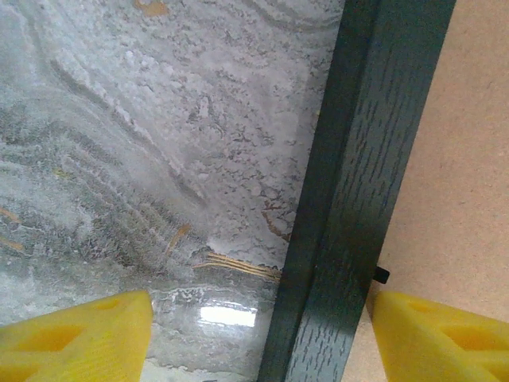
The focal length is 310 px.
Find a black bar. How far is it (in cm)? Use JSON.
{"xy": [390, 41], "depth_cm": 7.3}
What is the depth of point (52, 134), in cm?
9.1
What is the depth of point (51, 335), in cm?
7.1
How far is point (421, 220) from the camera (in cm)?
11.1
